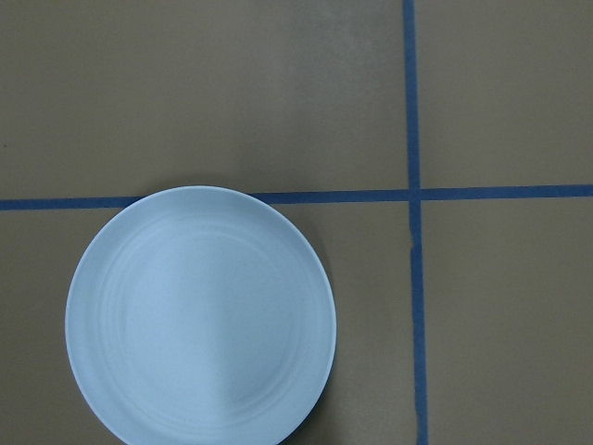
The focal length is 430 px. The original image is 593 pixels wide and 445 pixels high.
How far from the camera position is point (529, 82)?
366mm

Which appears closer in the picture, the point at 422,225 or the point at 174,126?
the point at 422,225

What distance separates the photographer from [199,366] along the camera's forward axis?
0.381 m

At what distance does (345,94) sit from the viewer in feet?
1.252

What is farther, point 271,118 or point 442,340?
point 271,118

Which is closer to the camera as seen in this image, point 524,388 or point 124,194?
point 524,388

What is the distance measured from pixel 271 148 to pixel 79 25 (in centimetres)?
22.5

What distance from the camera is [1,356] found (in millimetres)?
405

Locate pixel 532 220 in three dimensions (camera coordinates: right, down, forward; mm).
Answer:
(197, -1, 360)

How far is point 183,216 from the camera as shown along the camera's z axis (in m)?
0.378

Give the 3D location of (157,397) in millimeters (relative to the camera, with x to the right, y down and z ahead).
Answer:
(-124, 156, 379)

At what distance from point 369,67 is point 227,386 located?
12.14 inches

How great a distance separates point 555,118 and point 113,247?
396 millimetres

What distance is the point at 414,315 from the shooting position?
1.203 feet

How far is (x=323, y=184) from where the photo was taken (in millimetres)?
381

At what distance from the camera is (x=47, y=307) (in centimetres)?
40.4

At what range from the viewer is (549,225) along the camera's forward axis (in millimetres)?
358

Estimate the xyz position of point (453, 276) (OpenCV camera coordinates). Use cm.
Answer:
(13.3, 4.7, 36.5)

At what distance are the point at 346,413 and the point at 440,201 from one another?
20.0 cm

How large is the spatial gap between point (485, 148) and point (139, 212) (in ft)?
0.991

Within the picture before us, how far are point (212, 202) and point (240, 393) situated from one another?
168 millimetres
